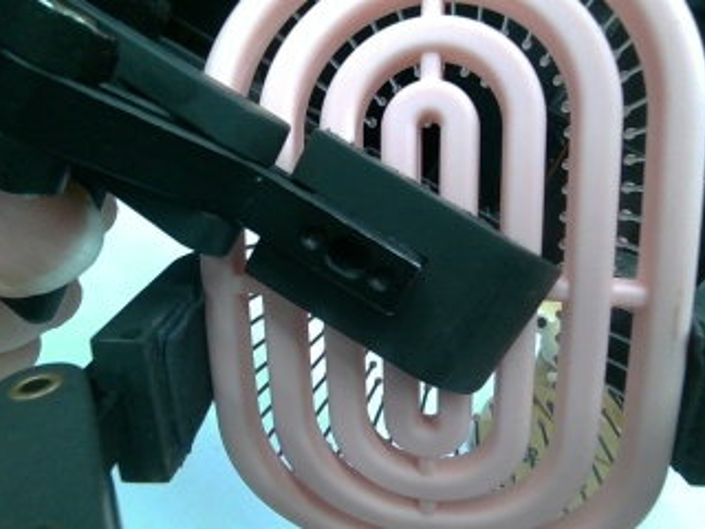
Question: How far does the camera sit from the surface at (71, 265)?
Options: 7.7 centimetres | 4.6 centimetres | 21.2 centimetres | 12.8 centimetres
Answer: 7.7 centimetres

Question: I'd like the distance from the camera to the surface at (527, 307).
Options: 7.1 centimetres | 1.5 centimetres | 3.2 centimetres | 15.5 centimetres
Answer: 7.1 centimetres

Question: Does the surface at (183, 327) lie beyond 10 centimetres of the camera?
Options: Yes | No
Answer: No

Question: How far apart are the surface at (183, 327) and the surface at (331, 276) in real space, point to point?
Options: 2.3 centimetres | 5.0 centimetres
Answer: 2.3 centimetres

